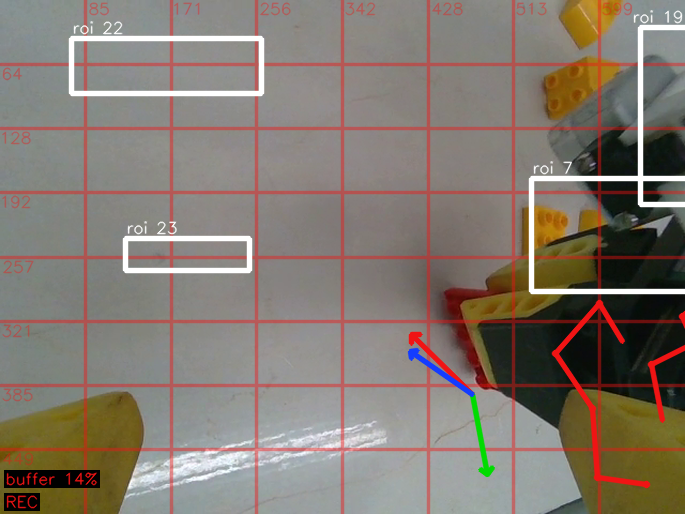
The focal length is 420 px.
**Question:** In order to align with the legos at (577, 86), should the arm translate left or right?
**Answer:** Right.

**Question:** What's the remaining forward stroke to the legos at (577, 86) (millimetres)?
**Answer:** Approximately 230 millimetres.

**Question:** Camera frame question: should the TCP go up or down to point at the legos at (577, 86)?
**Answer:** Up.

